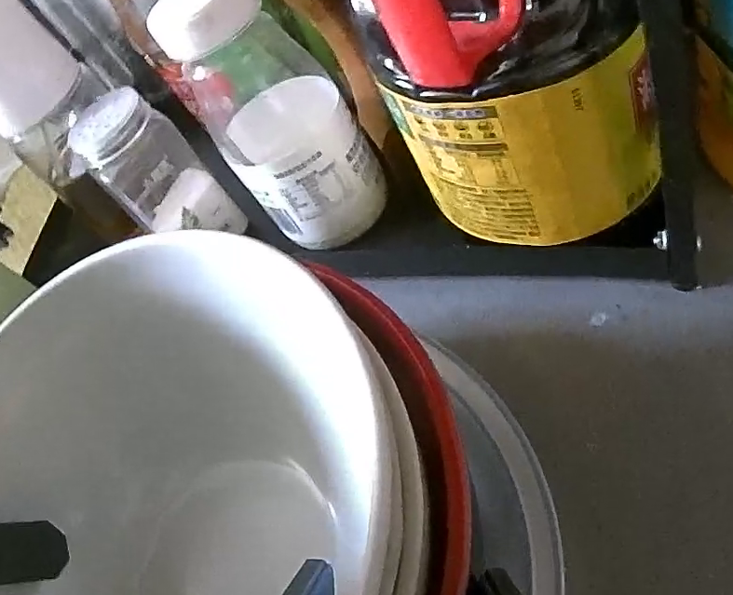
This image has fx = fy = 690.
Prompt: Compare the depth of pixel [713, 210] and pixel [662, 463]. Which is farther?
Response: Pixel [713, 210].

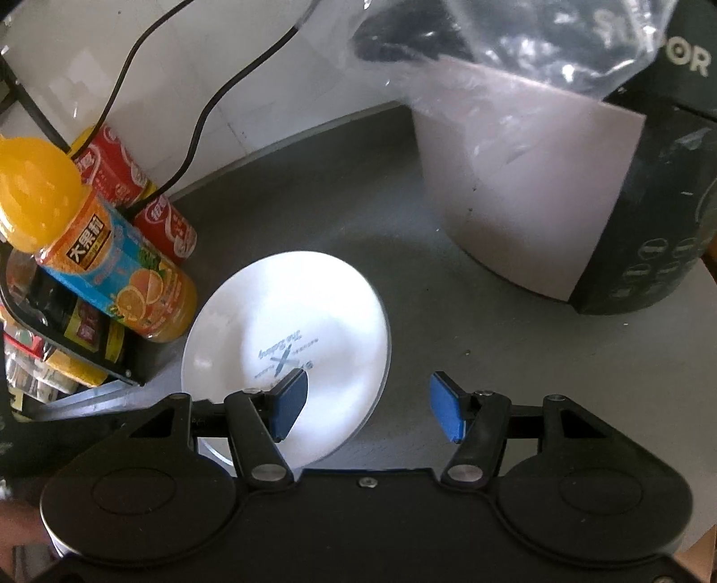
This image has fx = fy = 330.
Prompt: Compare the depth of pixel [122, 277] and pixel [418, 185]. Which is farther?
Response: Pixel [418, 185].

